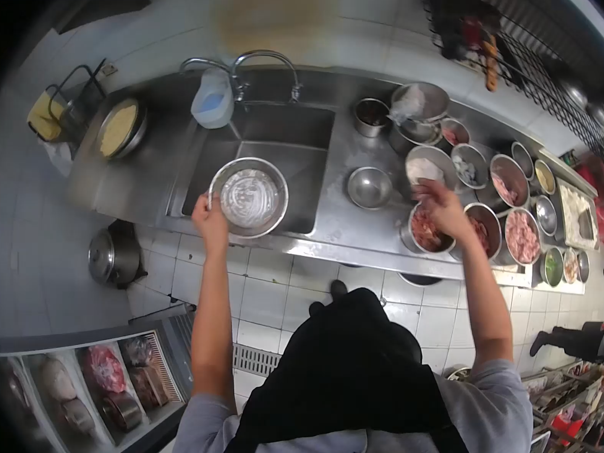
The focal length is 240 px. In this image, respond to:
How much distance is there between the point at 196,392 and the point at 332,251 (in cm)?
50.3

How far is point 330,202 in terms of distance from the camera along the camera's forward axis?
0.71 metres

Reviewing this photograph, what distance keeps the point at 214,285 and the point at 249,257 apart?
42.27 inches

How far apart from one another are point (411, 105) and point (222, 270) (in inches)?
23.88

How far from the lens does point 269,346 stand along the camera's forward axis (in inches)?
51.64

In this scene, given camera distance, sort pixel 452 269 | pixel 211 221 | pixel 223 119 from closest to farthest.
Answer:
1. pixel 211 221
2. pixel 452 269
3. pixel 223 119

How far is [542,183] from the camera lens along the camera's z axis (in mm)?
539

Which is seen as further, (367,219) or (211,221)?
(367,219)

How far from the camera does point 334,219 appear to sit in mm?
702

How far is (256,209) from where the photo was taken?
617 millimetres

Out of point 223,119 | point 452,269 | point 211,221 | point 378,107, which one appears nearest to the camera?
point 211,221

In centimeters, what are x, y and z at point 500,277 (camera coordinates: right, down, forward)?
(65.0, 16.1, 55.3)

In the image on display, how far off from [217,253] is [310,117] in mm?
830

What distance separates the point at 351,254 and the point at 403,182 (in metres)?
0.30

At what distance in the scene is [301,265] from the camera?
145.1cm

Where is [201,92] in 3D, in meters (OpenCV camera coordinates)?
(-0.357, -0.462, 0.660)

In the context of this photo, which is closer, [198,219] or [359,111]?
[198,219]

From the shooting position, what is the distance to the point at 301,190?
1.03m

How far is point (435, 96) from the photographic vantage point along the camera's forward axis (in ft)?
1.76

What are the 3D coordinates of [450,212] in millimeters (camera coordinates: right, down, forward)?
(283, -30, 382)

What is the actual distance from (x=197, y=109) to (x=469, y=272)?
89.3 centimetres

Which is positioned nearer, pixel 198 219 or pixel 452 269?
pixel 198 219

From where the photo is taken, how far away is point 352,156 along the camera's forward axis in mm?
729
